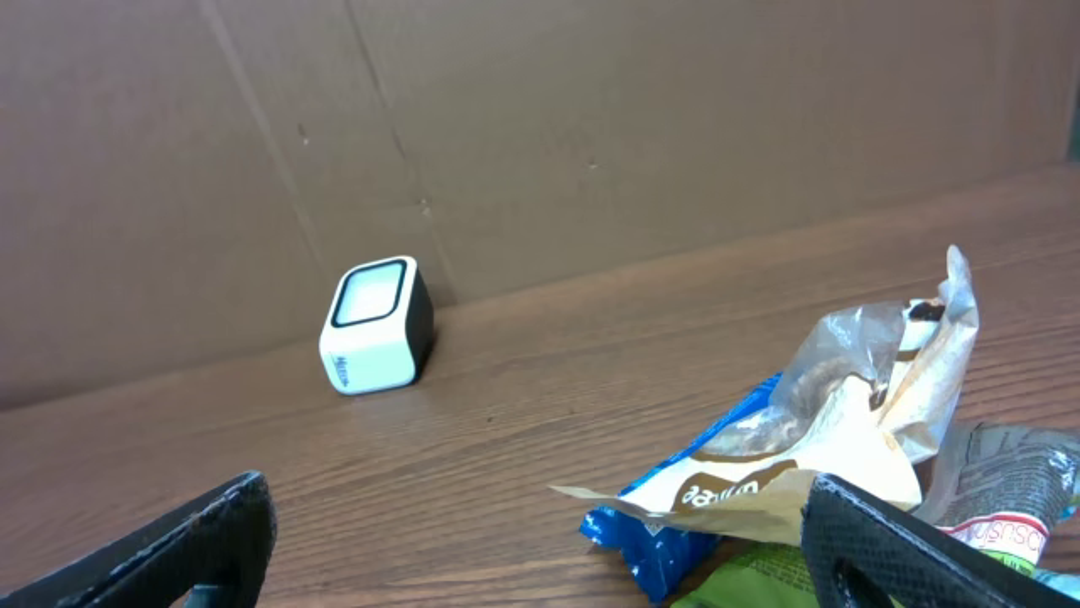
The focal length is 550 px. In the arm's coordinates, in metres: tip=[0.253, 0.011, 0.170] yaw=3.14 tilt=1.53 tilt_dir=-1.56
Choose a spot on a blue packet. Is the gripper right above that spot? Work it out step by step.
Blue packet: at (662, 549)
Spot straight below the gripper: below the picture
Gap right in the picture: about 0.019 m
Gap up in the picture: about 0.103 m
Picture right, in the arm's axes = (cos(yaw), sin(yaw)) = (cos(3.14), sin(3.14)) = (-1.000, 0.002)
Picture up, in the arm's axes = (-sin(yaw), cos(yaw)) = (-0.002, -1.000)
Move = gap right * picture right + gap up * picture up = 0.019 * (-1.000, 0.002) + 0.103 * (-0.002, -1.000) = (-0.019, -0.103) m
New position = tip + move = (0.253, 0.011) + (-0.019, -0.103) = (0.234, -0.092) m
Distance to move = sqrt((-0.019)^2 + (-0.103)^2) = 0.105 m
Lined up (within 0.02 m)? 0.105 >= 0.02, so no
